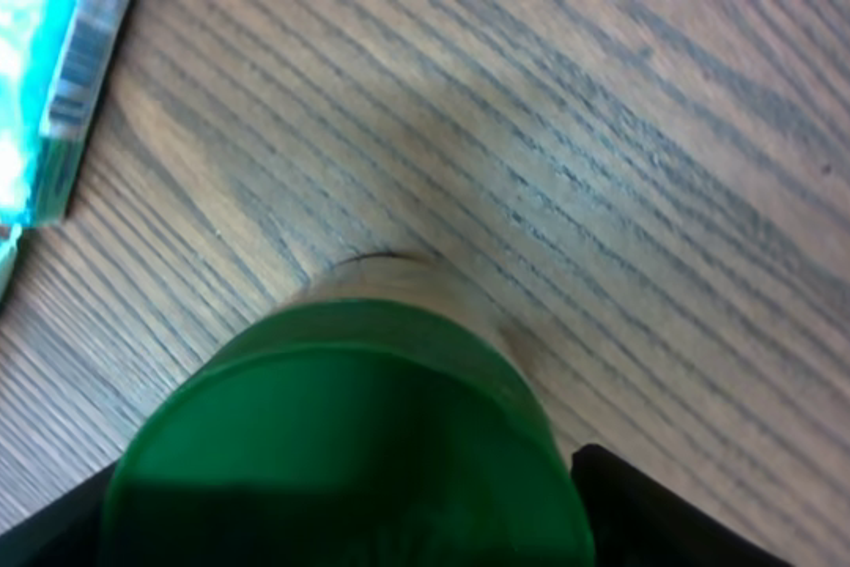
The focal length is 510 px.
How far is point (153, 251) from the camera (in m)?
0.148
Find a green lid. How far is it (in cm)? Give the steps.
Position in the image: (348, 449)
Edges: (140, 433), (548, 433)
Size in pixels = 548 − 140 = 408 px
Physical size ≈ 5.2 cm
Distance from the camera = focal length × physical size / size in pixels = 510 × 5.2 / 408 = 6.5 cm
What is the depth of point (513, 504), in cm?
6.4
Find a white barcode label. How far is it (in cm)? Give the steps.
Position in the image: (88, 60)
Edges: (60, 60), (105, 74)
Size in pixels = √((105 − 60)² + (74 − 60)²) = 47 px
Physical size ≈ 1.2 cm
Distance from the camera = focal length × physical size / size in pixels = 510 × 1.2 / 47 = 13.0 cm
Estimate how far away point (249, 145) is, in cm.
14.1
